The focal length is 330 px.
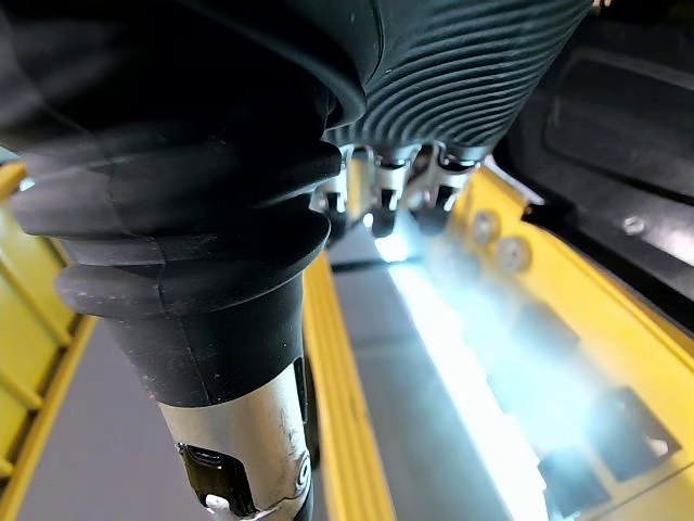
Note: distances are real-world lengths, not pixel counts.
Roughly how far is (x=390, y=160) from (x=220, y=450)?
0.114 metres

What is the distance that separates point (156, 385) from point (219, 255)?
0.119 feet

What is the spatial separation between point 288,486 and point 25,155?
98mm

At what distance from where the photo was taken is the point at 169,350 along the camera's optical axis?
65mm

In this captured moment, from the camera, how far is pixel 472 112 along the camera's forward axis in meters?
0.085

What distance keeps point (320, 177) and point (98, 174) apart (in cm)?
3.6

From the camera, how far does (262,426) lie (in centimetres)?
8.4

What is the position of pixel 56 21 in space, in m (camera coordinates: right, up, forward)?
(-0.033, 0.029, 0.037)

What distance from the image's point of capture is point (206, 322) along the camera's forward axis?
63 millimetres

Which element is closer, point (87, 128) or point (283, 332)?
point (87, 128)

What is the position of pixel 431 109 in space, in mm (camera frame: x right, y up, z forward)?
(23, 41, 82)

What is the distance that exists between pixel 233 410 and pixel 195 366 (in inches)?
0.67

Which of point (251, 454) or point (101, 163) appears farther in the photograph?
point (251, 454)

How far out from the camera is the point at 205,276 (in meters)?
0.056

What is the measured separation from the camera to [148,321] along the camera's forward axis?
0.061 m

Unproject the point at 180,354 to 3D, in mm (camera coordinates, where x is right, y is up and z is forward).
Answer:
(-32, -16, 66)

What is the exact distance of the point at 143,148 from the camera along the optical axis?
0.048m

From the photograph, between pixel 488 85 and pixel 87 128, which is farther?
pixel 488 85

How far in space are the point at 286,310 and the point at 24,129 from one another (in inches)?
2.01

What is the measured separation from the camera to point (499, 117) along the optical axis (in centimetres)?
9.1

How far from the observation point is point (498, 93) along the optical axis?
80 mm
